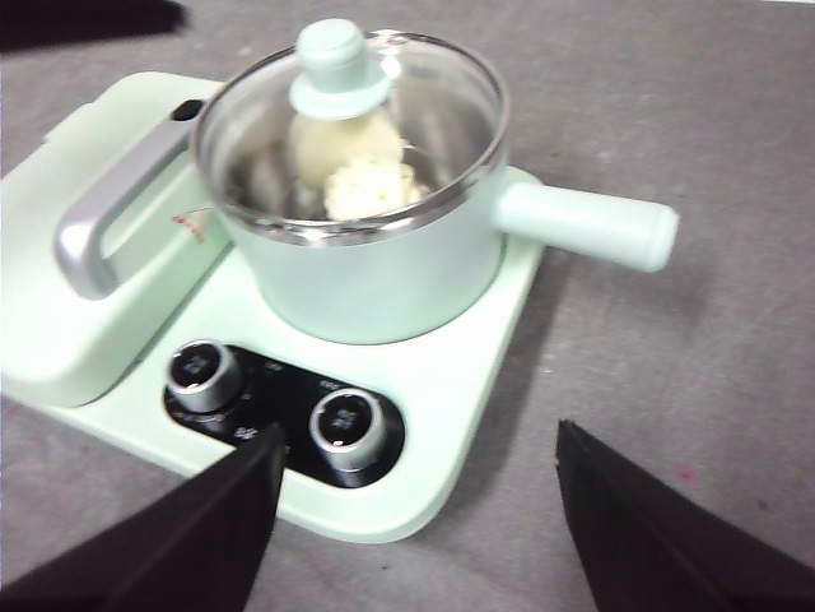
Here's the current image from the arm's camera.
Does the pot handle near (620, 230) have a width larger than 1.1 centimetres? yes
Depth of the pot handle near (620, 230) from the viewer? approximately 26.1 centimetres
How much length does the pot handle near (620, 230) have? approximately 8.0 centimetres
